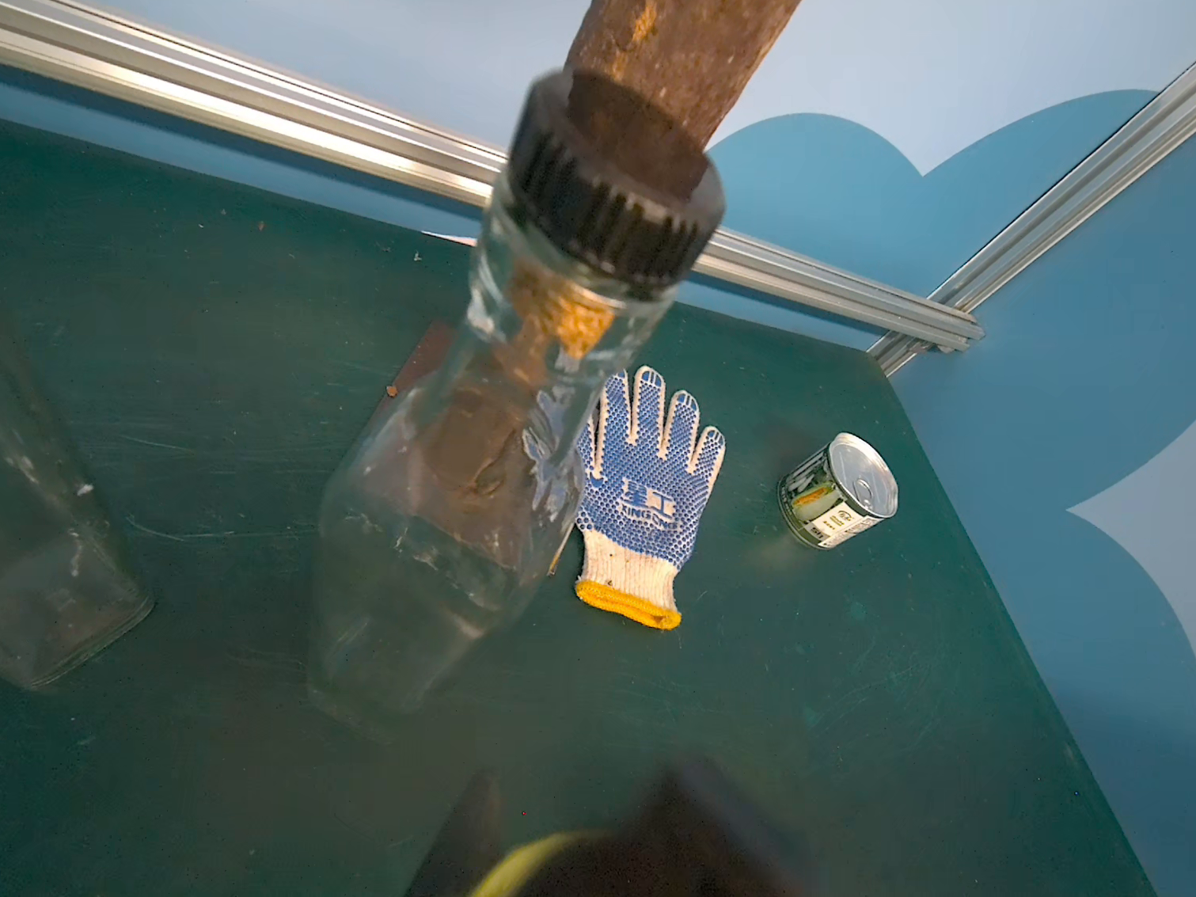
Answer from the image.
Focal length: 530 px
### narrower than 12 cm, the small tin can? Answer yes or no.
yes

